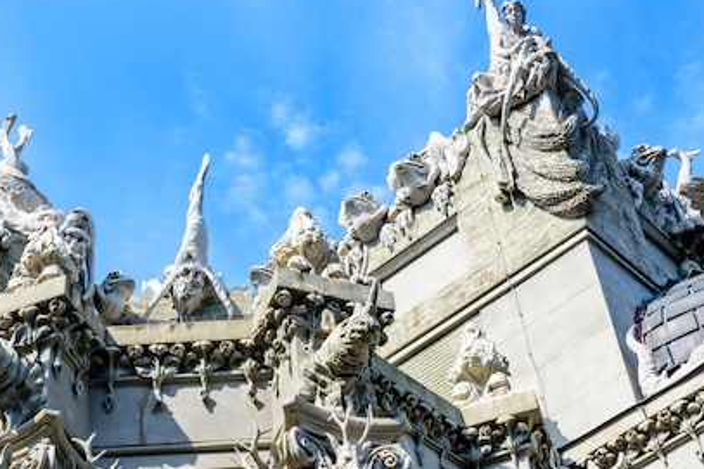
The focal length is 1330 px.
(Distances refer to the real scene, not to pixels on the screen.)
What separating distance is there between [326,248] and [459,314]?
25.0 ft

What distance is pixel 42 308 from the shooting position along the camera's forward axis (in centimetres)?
1548

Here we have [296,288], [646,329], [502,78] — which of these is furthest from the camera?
[502,78]

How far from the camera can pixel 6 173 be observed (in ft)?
77.3

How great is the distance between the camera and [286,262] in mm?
17036

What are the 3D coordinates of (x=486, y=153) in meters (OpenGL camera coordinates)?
(2.69, 1.62, -26.50)

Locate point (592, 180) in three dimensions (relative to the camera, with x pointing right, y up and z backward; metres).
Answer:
(4.53, 1.01, -25.06)

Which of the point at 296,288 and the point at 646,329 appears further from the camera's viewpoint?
the point at 646,329

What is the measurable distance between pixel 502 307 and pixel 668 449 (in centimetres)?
627

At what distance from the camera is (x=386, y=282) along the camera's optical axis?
27.4m

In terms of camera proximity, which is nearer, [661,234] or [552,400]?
[552,400]

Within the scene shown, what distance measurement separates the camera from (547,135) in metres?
25.6

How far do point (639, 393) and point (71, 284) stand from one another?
939 centimetres

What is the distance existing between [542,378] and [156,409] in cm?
831

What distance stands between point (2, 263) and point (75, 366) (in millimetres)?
5917

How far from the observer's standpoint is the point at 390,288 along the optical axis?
2713 centimetres

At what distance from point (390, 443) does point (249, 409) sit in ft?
6.19

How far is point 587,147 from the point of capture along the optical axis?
2598cm

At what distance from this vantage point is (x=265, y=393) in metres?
15.9

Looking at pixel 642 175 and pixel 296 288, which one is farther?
pixel 642 175

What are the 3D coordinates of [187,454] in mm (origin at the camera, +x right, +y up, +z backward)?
(-1883, -2517, -15174)

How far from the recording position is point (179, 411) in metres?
15.6

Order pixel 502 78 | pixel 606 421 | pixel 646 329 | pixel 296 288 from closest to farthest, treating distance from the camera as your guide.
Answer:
1. pixel 296 288
2. pixel 606 421
3. pixel 646 329
4. pixel 502 78
